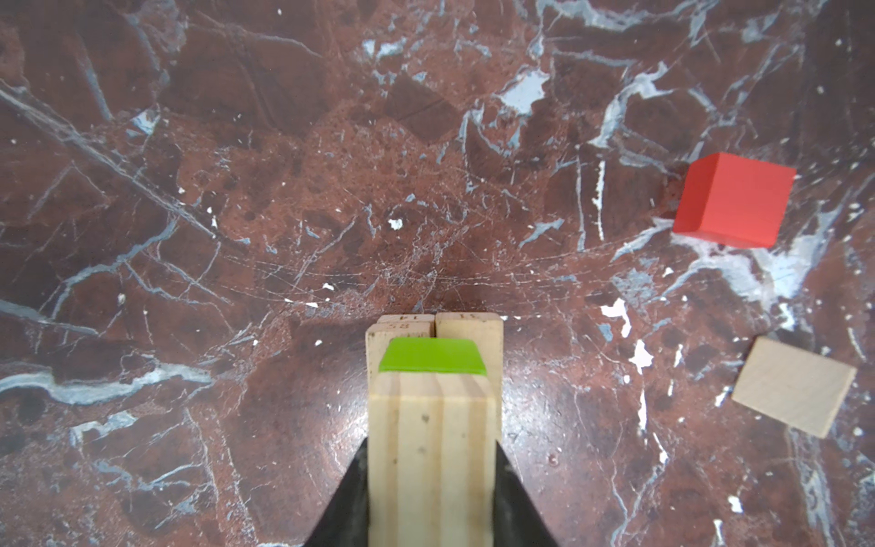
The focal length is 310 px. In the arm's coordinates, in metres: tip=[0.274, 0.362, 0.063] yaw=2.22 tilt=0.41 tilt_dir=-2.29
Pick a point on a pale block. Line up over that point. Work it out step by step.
Pale block: at (433, 424)
Where the gripper would land: (422, 452)
Gap right in the image ~ 0.004 m
Gap up in the image ~ 0.021 m
Image right, in the arm's axes = (cos(yaw), sin(yaw)) = (cos(2.22), sin(2.22)) = (-0.605, 0.797)
Image up, in the arm's axes = (-sin(yaw), cos(yaw)) = (-0.797, -0.605)
Move = gap right * image right + gap up * image up = 0.004 * (-0.605, 0.797) + 0.021 * (-0.797, -0.605) = (-0.019, -0.010) m
Goal = tip + move = (0.274, 0.362) + (-0.019, -0.010) = (0.255, 0.352) m
Distance to move = sqrt((-0.019)**2 + (-0.010)**2) = 0.021 m
Lined up to begin with (within 0.02 m)? 0.021 >= 0.02, so no
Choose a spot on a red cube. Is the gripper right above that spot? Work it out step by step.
Red cube: at (736, 190)
Where the gripper would land: (422, 452)
Gap right in the image ~ 0.121 m
Gap up in the image ~ 0.080 m
Image right, in the arm's axes = (cos(yaw), sin(yaw)) = (cos(2.22), sin(2.22)) = (-0.605, 0.797)
Image up, in the arm's axes = (-sin(yaw), cos(yaw)) = (-0.797, -0.605)
Move = gap right * image right + gap up * image up = 0.121 * (-0.605, 0.797) + 0.080 * (-0.797, -0.605) = (-0.137, 0.048) m
Goal = tip + move = (0.274, 0.362) + (-0.137, 0.048) = (0.137, 0.410) m
Distance to move = sqrt((-0.137)**2 + 0.048**2) = 0.145 m
Lined up (within 0.02 m)? 0.145 >= 0.02, so no
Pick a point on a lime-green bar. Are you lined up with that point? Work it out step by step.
Lime-green bar: at (445, 356)
Where the gripper would land: (422, 452)
Gap right in the image ~ 0.007 m
Gap up in the image ~ 0.030 m
Image right, in the arm's axes = (cos(yaw), sin(yaw)) = (cos(2.22), sin(2.22)) = (-0.605, 0.797)
Image up, in the arm's axes = (-sin(yaw), cos(yaw)) = (-0.797, -0.605)
Move = gap right * image right + gap up * image up = 0.007 * (-0.605, 0.797) + 0.030 * (-0.797, -0.605) = (-0.028, -0.013) m
Goal = tip + move = (0.274, 0.362) + (-0.028, -0.013) = (0.246, 0.349) m
Distance to move = sqrt((-0.028)**2 + (-0.013)**2) = 0.031 m
Lined up (within 0.02 m)? 0.031 >= 0.02, so no
